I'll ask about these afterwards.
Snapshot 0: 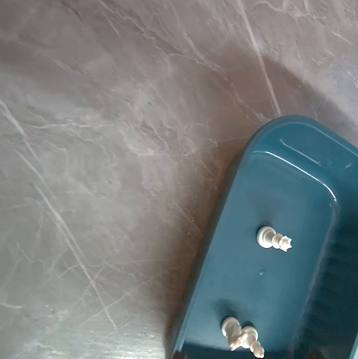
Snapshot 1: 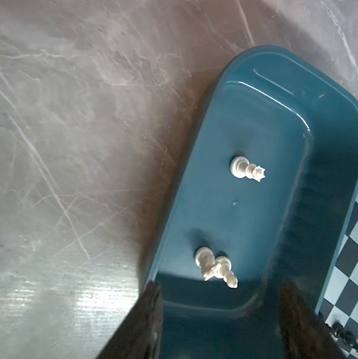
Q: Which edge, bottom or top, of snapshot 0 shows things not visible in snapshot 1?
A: top
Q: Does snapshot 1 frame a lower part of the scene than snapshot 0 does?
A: yes
